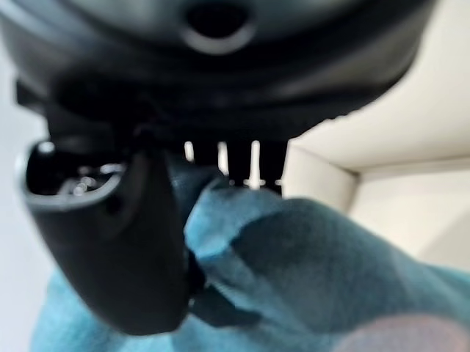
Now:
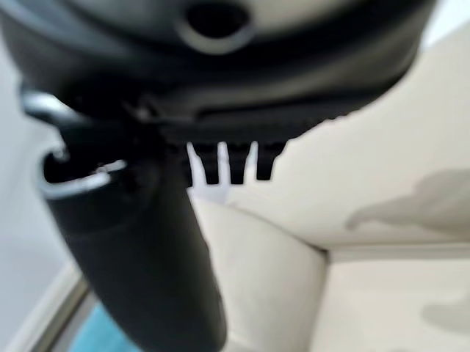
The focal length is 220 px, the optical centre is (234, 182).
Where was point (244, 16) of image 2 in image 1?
on the gripper
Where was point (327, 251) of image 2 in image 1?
[358, 174]
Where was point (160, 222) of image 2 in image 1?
on the gripper
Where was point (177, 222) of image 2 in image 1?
on the gripper
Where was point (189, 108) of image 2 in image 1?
on the gripper
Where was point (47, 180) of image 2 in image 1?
on the gripper
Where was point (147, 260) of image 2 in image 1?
on the gripper
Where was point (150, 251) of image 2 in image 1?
on the gripper
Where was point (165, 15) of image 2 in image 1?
on the gripper
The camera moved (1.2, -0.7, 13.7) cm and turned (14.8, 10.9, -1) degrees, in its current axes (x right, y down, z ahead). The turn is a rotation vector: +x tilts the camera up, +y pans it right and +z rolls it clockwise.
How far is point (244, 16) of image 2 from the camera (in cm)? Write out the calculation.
In image 1: it moves with the camera, so can't triangulate
Depth by eye ≈ 4.0 cm
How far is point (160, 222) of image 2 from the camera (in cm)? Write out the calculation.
In image 1: it moves with the camera, so can't triangulate
Depth by eye ≈ 6.9 cm
